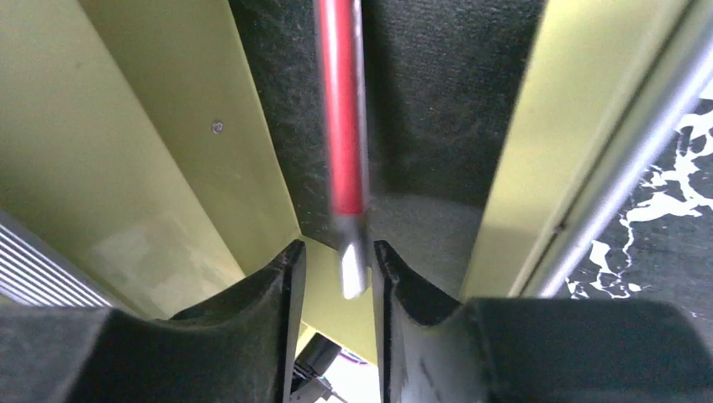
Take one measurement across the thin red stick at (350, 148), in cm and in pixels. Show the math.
Real size ≈ 1.4 cm
Edges: (328, 150), (366, 148)
Apparent size = √((366 − 328)² + (150 − 148)²) = 38 px
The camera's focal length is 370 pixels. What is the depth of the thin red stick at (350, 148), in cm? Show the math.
Depth = focal length × real size ÷ apparent size = 370 × 1.4 ÷ 38 = 13.6 cm
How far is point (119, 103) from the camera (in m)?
0.105
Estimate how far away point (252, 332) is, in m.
0.077
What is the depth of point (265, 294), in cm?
8.9
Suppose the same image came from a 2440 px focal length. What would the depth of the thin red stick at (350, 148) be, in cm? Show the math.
Depth = focal length × real size ÷ apparent size = 2440 × 1.4 ÷ 38 = 89.9 cm
